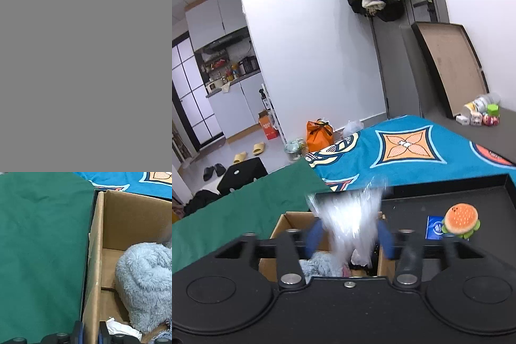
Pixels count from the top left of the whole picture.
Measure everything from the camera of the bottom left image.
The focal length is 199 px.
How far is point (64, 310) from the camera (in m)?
0.238
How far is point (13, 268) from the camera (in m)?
0.267
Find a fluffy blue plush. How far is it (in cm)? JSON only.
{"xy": [152, 282], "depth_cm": 17.6}
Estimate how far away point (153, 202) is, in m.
0.217
